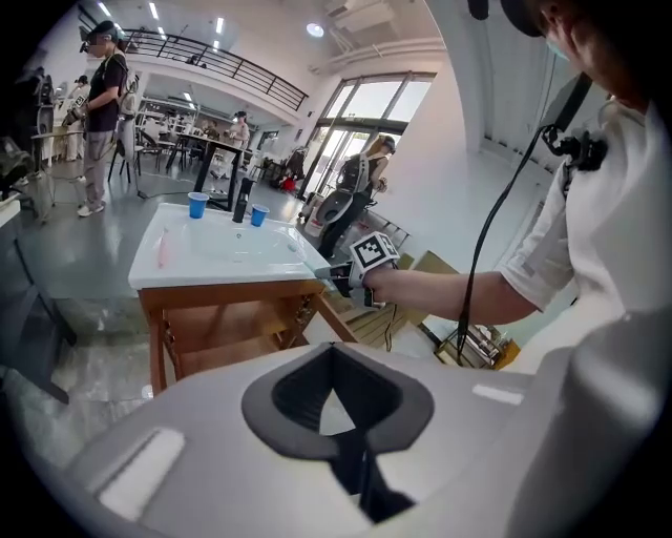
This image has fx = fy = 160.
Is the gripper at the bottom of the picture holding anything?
No, the gripper at the bottom of the picture doesn't appear to be holding anything.
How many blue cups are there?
Two blue cups.
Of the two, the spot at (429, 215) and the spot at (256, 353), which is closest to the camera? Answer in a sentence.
From the camera's viewpoint, the closer of the spot at (429, 215) and the spot at (256, 353) is the spot at (256, 353).
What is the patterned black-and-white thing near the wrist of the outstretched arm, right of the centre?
It is a cube-like block with square black-and-white marker patterns on it.
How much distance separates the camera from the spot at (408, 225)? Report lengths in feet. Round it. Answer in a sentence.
From the viewpoint of this photo, the spot at (408, 225) is 7 feet away.
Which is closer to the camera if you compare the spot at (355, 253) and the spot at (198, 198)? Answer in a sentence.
Of the spot at (198, 198) and the spot at (355, 253), the one nearer the lens is the spot at (355, 253).
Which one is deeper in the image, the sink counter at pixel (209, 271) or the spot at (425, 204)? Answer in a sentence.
Given the spot at (425, 204) and the sink counter at pixel (209, 271), the farther one from the lens is the spot at (425, 204).
